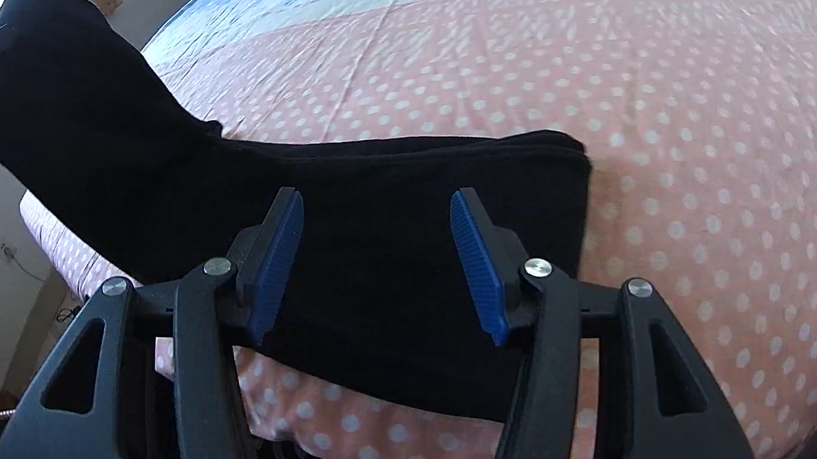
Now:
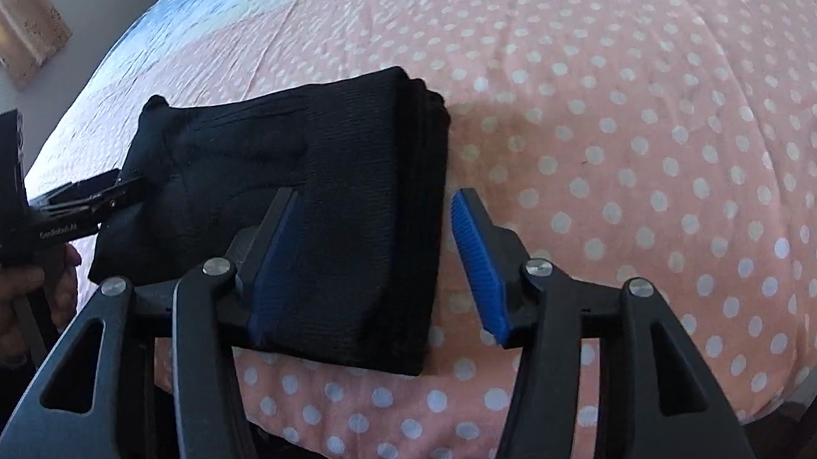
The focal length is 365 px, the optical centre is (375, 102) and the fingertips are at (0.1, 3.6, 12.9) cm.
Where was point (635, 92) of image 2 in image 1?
[746, 166]
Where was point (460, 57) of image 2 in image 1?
[593, 106]
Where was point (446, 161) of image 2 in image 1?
[586, 216]
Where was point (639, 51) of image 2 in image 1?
[749, 125]
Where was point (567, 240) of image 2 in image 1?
[686, 302]
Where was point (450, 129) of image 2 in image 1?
[590, 184]
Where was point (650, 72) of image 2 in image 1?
[757, 148]
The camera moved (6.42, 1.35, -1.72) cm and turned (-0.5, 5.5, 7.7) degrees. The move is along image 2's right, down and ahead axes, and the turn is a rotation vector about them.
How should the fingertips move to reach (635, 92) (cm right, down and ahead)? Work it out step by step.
In image 1: (746, 166)
Lens distortion: too large to triangulate
Estimated depth ≈ 16.4 cm
Right of the camera ≈ 14.4 cm
Down from the camera ≈ -0.5 cm
Offset = (right, down, depth) − fingertips = (14.4, -0.5, 16.4) − (0.1, 3.6, 12.9) = (14.3, -4.1, 3.5) cm
If I closed now, would that point be between the fingertips? no
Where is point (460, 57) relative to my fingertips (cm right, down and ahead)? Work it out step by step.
In image 1: (593, 106)
Lens distortion: too large to triangulate
Estimated depth ≈ 23.9 cm
Right of the camera = (x − centre x) × depth ÷ focal length = (460 − 375) × 23.9 ÷ 365 = 5.6 cm
Down from the camera = (y − centre y) × depth ÷ focal length = (57 − 102) × 23.9 ÷ 365 = -2.9 cm
Offset = (right, down, depth) − fingertips = (5.6, -2.9, 23.9) − (0.1, 3.6, 12.9) = (5.5, -6.5, 11.0) cm
If I closed now, would that point be between the fingertips? no
